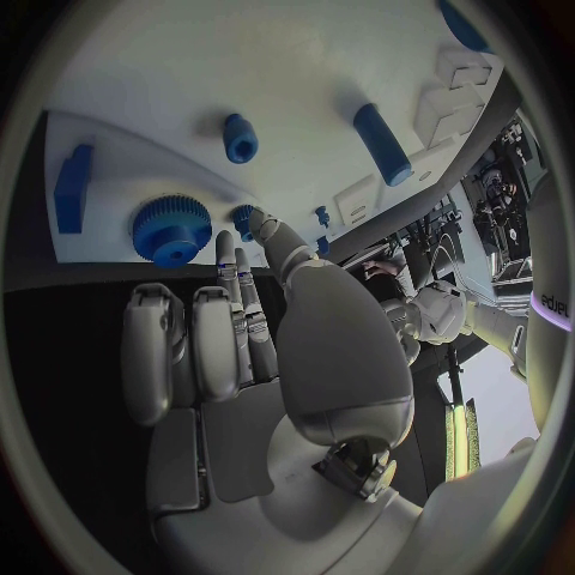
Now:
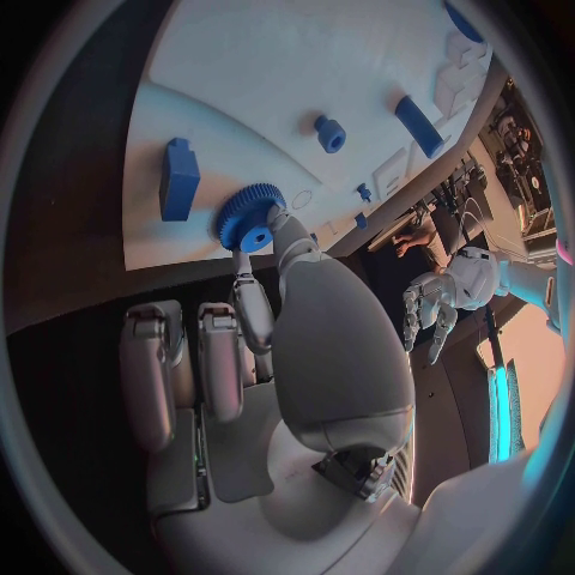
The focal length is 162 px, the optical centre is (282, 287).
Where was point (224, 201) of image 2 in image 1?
[139, 209]
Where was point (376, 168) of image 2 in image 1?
[338, 192]
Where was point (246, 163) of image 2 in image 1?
[158, 169]
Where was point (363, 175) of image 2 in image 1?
[320, 197]
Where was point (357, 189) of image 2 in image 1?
[315, 212]
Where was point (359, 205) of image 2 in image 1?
[319, 229]
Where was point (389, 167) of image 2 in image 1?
[353, 193]
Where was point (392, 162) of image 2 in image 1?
[357, 188]
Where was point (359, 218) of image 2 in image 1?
[321, 242]
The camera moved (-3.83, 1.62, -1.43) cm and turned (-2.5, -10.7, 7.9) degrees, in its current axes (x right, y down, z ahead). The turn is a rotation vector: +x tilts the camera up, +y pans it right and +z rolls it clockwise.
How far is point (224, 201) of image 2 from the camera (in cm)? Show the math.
Same point in image 1: (139, 209)
Lens distortion: too large to triangulate
Depth by eye: about 10.4 cm
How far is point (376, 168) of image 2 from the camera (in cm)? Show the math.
Same point in image 1: (338, 192)
Lens distortion: too large to triangulate
Depth by eye: about 15.9 cm
